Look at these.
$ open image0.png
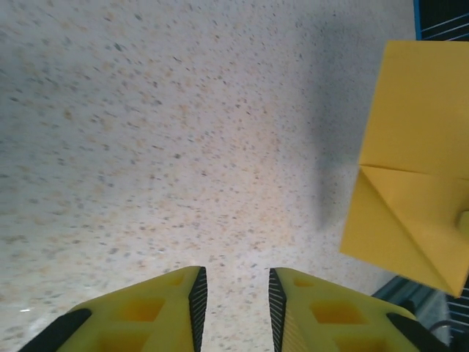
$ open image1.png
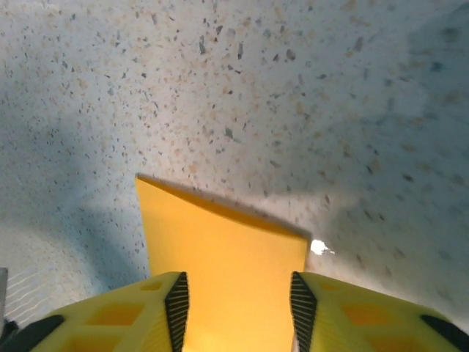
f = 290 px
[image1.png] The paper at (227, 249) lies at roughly 5.1in from the camera.
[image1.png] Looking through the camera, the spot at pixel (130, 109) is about 5.3in away.
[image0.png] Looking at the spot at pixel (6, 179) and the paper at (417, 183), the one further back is the paper at (417, 183).
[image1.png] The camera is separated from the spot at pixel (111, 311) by 2.7in.
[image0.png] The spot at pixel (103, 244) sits 6.2in from the camera.
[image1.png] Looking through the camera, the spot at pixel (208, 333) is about 6.4in away.
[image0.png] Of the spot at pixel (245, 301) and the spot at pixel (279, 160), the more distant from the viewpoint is the spot at pixel (279, 160).
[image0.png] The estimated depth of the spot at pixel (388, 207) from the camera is 9.3in.
